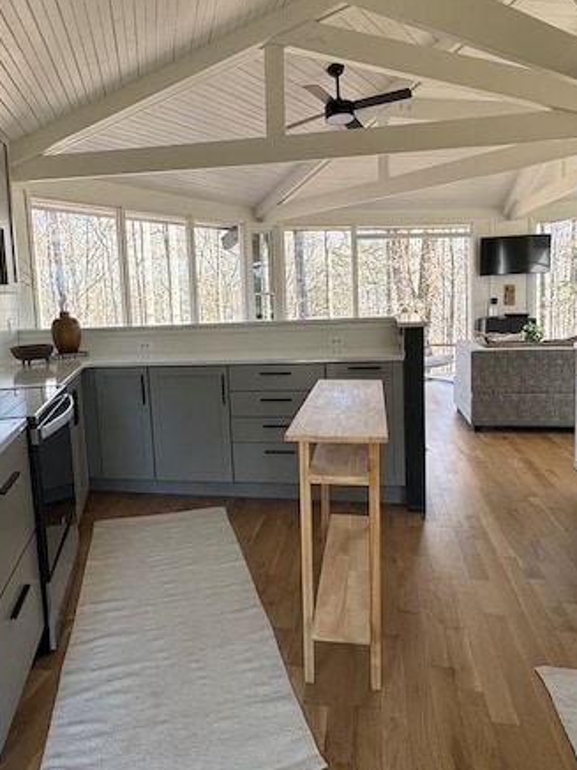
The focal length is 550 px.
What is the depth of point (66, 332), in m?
3.742
